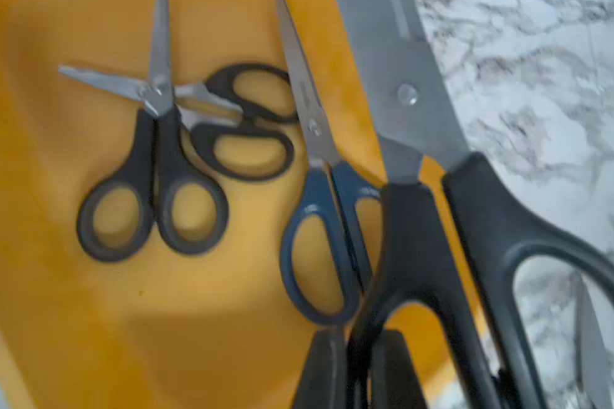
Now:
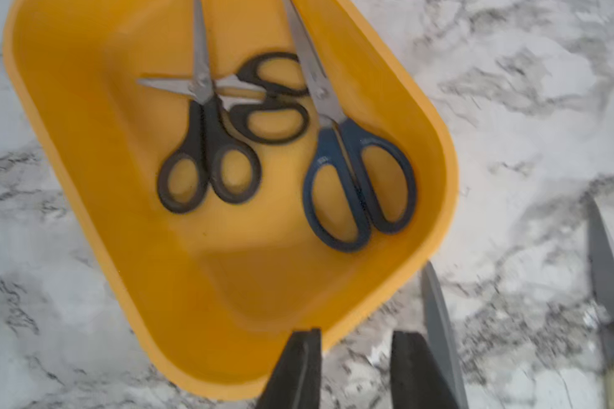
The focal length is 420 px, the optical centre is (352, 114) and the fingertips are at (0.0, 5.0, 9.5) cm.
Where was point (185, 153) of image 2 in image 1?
[125, 179]
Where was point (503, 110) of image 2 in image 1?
[503, 171]
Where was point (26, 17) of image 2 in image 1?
out of view
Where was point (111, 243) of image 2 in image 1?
out of view
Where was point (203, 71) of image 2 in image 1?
[161, 74]
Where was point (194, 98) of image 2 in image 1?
[145, 106]
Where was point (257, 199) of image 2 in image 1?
[219, 250]
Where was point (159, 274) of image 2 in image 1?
[68, 346]
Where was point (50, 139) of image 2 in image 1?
out of view
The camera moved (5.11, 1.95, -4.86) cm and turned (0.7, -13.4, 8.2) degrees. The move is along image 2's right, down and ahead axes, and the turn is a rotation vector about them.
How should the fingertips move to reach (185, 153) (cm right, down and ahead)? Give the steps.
Match in image 1: (125, 179)
Lens distortion: small
With the camera's turn undone = (125, 179) rotated by (-0.7, 13.4, -8.2) degrees = (249, 201)
Shift in x = 249 - 185 = 64 px
Pixels from centre = 249 - 352 = -103 px
Depth = (focal length × move right - pixels from centre × move ahead) / shift = (420 × 5.11 - (-103) × (-4.86)) / 64 = (2146.2 - 500.58) / 64 = 1645.62 / 64 = 25.7 cm
Right of the camera = (x - centre x) × depth / focal length = (185 - 352) × 25.7 / 420 = -10.2 cm
Down from the camera = (y - centre y) × depth / focal length = (153 - 114) × 25.7 / 420 = 2.4 cm
Offset = (right, down, depth) - fingertips = (-10.2, 2.4, 25.7) - (0.0, 5.0, 9.5) = (-10.2, -2.6, 16.2) cm
Between the fingers? no
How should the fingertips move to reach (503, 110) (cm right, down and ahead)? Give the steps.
Match in image 1: (503, 171)
Lens distortion: small
With the camera's turn undone = (503, 171) rotated by (-0.7, 13.4, -8.2) degrees = (635, 151)
Shift in x = 635 - 503 = 132 px
Pixels from centre = 635 - 352 = 283 px
Depth = (focal length × move right - pixels from centre × move ahead) / shift = (420 × 5.11 - 283 × (-4.86)) / 132 = (2146.2 - (-1375.38)) / 132 = 3521.58 / 132 = 26.7 cm
Right of the camera = (x - centre x) × depth / focal length = (503 - 352) × 26.7 / 420 = 9.6 cm
Down from the camera = (y - centre y) × depth / focal length = (110 - 114) × 26.7 / 420 = -0.3 cm
Offset = (right, down, depth) - fingertips = (9.6, -0.3, 26.7) - (0.0, 5.0, 9.5) = (9.6, -5.3, 17.2) cm
Between the fingers? no
